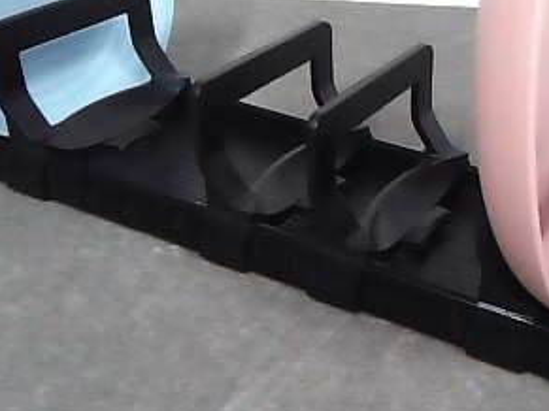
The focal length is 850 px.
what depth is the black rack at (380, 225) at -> Its depth is about 36.3 cm.
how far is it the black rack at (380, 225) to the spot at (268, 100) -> The distance is about 18.9 cm.
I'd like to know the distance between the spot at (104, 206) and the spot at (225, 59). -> Just about 21.2 cm.
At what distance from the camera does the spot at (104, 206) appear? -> I'd estimate 40.9 cm.
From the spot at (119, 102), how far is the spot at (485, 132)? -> I get 26.2 cm.
